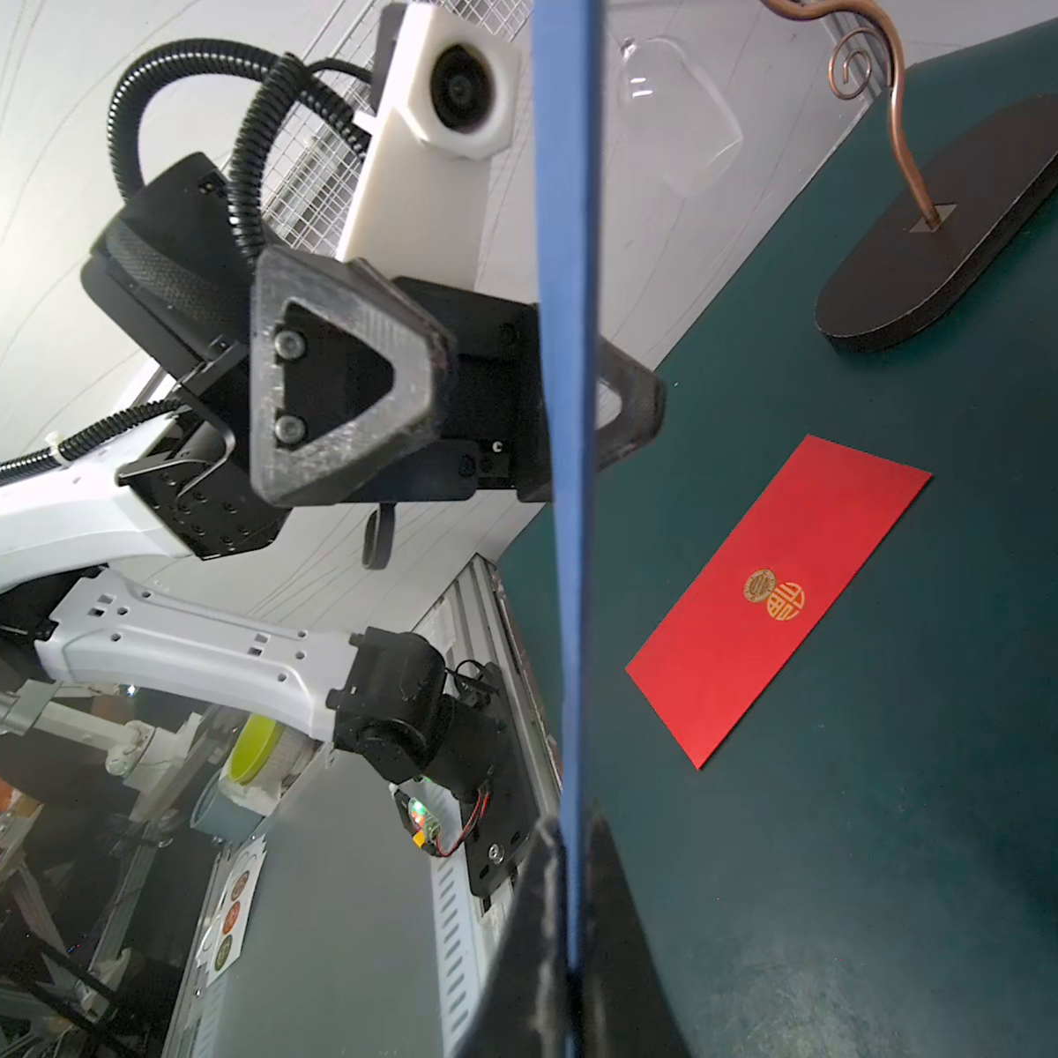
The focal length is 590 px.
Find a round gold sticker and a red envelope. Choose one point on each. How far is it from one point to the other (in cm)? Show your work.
Round gold sticker: at (786, 597), depth: about 36.3 cm
Red envelope: at (839, 494), depth: about 37.4 cm
Offset across the image: about 7.0 cm
Depth offset = 37.4 - 36.3 = 1.1 cm
Total distance = sqrt(offset across the image^2 + depth offset^2) = sqrt(7.0^2 + 1.1^2) = 7.1 cm
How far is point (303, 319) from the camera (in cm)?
17.8
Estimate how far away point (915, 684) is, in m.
0.28
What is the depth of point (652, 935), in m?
0.32
